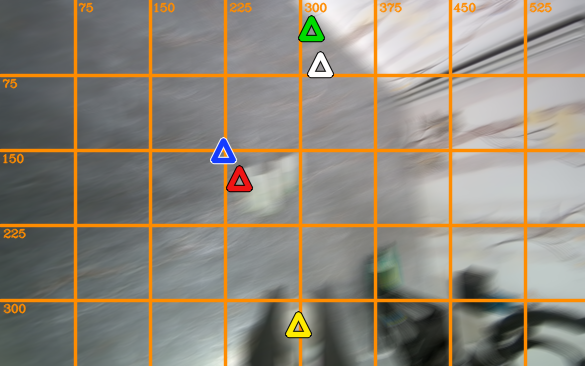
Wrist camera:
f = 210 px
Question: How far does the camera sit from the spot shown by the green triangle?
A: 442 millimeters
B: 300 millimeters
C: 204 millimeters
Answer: B

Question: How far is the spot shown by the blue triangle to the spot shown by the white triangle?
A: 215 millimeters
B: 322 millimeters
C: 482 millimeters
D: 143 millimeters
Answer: A

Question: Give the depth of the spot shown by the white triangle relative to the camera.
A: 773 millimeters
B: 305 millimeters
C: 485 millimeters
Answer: B

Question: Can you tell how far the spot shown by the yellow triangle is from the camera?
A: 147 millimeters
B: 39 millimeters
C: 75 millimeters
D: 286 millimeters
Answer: C

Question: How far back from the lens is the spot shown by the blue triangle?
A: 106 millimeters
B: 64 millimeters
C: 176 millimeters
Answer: C

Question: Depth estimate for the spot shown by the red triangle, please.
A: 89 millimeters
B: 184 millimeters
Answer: B

